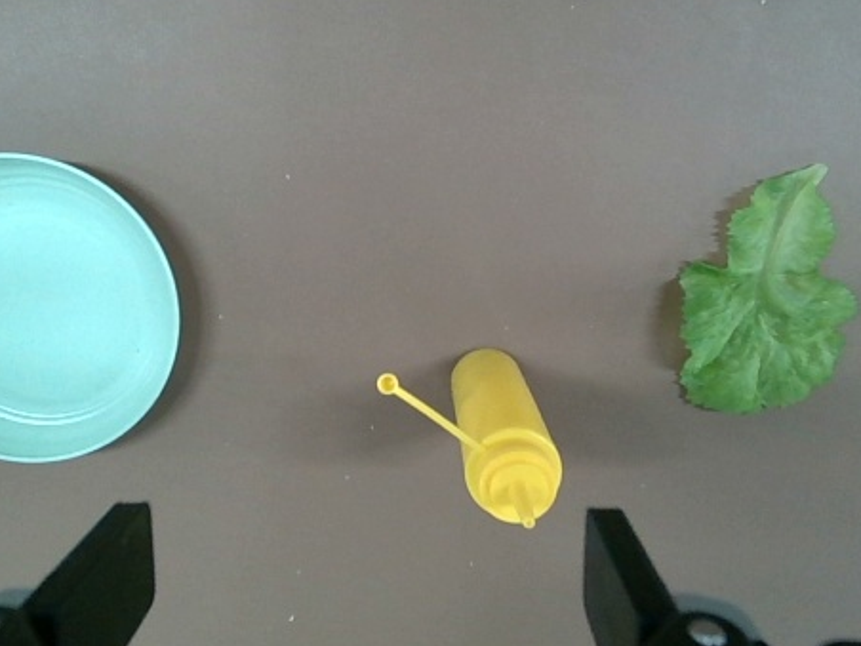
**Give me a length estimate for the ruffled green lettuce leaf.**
It comes to about 5.4 inches.

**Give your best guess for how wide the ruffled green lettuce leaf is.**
roughly 3.7 inches

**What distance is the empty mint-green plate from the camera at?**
It's about 18.7 inches away.

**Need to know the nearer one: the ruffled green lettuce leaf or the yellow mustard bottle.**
The yellow mustard bottle is nearer.

